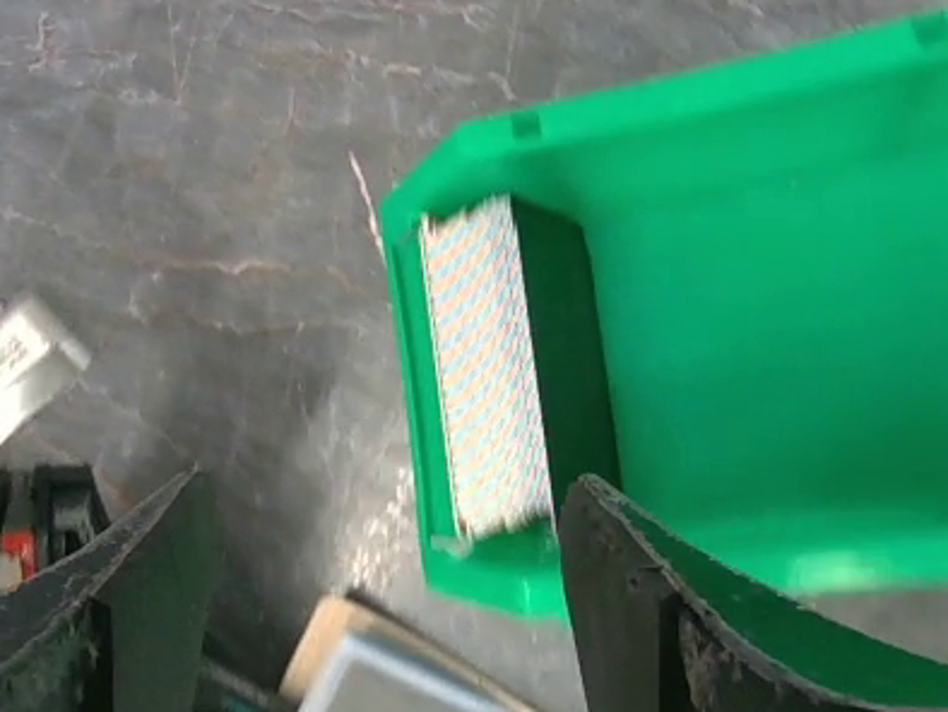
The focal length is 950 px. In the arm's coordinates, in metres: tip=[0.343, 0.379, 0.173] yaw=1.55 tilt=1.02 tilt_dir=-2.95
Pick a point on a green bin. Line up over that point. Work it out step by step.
Green bin: pixel (869, 289)
Spot straight below the gripper: (514, 485)
Gap right in the picture ≈ 0.095 m
Gap up in the picture ≈ 0.054 m
Picture right, in the arm's axes = (cos(yaw), sin(yaw)) = (cos(1.55), sin(1.55)) = (0.021, 1.000)
Picture up, in the arm's axes = (-sin(yaw), cos(yaw)) = (-1.000, 0.021)
Move = gap right × picture right + gap up × picture up = 0.095 × (0.021, 1.000) + 0.054 × (-1.000, 0.021) = (-0.052, 0.096) m
New position = tip + move = (0.343, 0.379) + (-0.052, 0.096) = (0.291, 0.475) m
Distance to move = √((-0.052)² + 0.096²) = 0.109 m
Lined up to begin with (within 0.02 m)? 0.109 ≥ 0.02, so no
